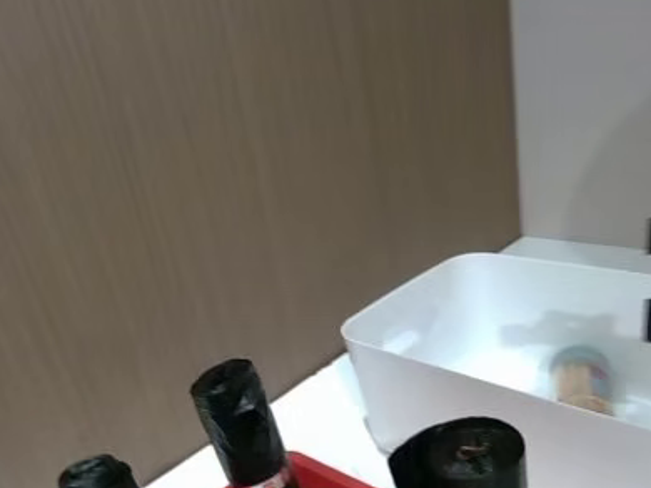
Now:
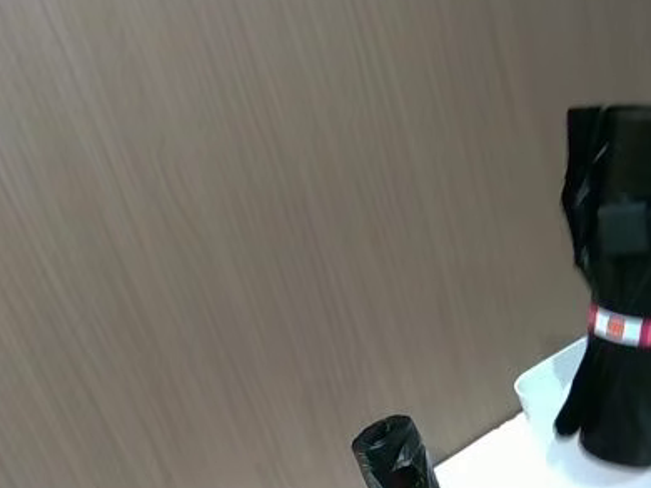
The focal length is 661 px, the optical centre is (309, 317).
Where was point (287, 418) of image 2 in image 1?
[106, 366]
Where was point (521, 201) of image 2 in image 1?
[344, 151]
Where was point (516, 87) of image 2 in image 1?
[345, 36]
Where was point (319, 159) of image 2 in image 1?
[146, 85]
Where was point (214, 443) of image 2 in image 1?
[22, 394]
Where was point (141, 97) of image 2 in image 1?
out of view
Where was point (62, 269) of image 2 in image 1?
out of view
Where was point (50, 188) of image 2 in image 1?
out of view
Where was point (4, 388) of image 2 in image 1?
out of view
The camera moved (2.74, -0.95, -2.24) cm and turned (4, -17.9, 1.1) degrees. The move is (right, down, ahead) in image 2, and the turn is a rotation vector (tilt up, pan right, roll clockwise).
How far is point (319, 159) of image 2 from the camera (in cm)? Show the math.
Same point in image 1: (146, 85)
Lens distortion: small
With the camera's turn undone = (146, 85) rotated by (-4, 17.9, -1.1) degrees = (353, 143)
Parallax in x = 353 - 319 = 34 px
Pixels from centre = 353 - 309 = 44 px
Depth = (focal length * move right - pixels from centre * move ahead) / parallax = (661 * 2.74 - 44 * (-2.24)) / 34 = (1811.14 - (-98.56)) / 34 = 1909.7 / 34 = 56.2 cm
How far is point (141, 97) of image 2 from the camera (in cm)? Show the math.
Same point in image 1: out of view, so can't triangulate
Depth by eye ≈ 50.2 cm
